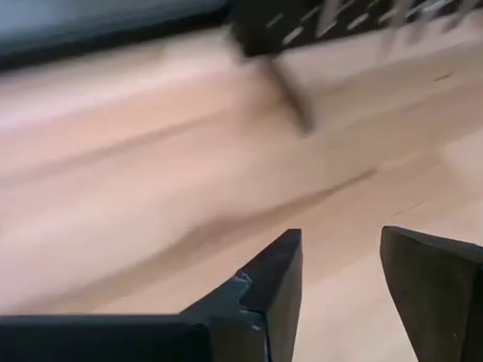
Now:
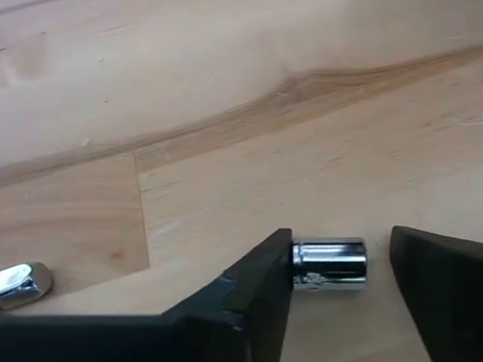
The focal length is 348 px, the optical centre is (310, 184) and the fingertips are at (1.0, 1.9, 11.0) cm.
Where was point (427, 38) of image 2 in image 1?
[288, 187]
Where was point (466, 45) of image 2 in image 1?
[313, 193]
